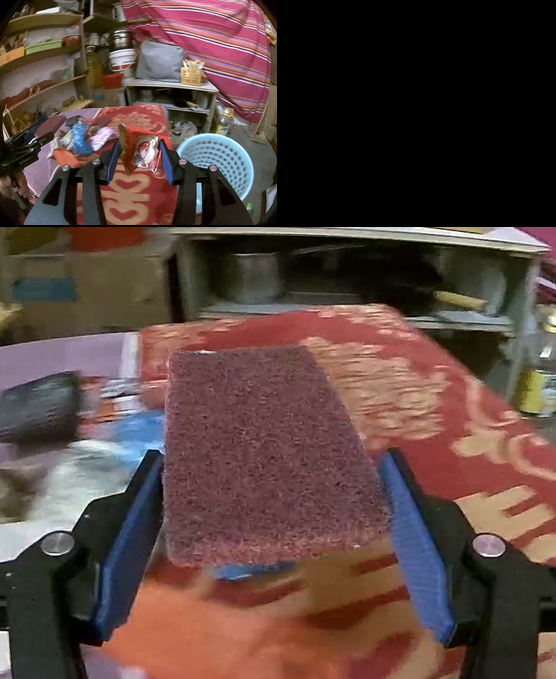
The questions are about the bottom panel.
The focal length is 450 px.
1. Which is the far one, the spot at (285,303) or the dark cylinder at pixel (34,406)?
the spot at (285,303)
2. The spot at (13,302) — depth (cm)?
77 centimeters
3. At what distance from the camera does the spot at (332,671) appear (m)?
0.21 meters
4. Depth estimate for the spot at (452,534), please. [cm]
8 centimeters
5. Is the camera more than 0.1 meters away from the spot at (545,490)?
yes
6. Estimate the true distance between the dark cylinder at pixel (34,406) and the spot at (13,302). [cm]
62 centimeters
